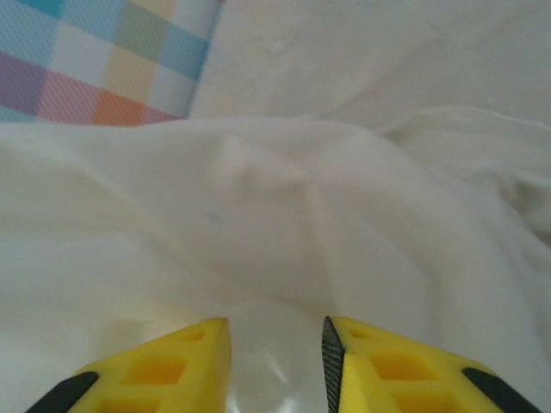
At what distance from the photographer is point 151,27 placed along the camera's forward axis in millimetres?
663

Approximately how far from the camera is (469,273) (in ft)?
0.618

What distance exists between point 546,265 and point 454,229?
0.153 ft

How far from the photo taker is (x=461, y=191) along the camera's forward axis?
0.214m

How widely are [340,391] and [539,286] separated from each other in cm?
16.3

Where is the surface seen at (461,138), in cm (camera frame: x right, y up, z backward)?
(13.0, 4.7, -23.0)

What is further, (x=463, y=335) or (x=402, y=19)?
(x=402, y=19)

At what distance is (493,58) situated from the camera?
0.223 metres

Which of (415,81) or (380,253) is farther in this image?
(415,81)

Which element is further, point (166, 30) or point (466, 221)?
point (166, 30)

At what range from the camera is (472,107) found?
0.228m

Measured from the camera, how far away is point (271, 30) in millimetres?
478

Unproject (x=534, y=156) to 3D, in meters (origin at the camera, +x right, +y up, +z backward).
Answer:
(0.152, 0.030, -0.194)

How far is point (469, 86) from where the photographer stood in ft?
0.763

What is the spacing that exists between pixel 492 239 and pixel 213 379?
7.09 inches

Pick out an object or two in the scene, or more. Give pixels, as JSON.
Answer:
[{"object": "t-shirt", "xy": [258, 215]}]

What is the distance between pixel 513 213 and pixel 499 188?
1.7 centimetres

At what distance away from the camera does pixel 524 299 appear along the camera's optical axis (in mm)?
176
